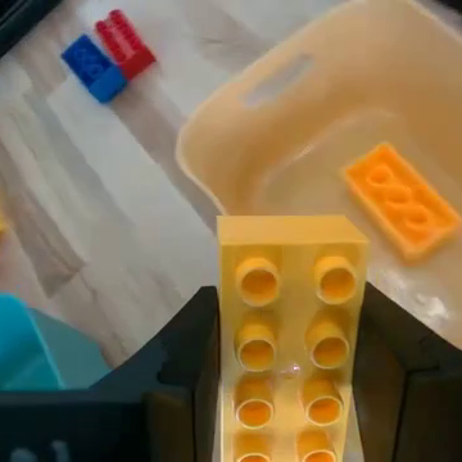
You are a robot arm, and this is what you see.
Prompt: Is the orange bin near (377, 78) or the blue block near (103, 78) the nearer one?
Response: The orange bin.

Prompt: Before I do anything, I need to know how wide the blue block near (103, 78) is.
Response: About 1.2 in.

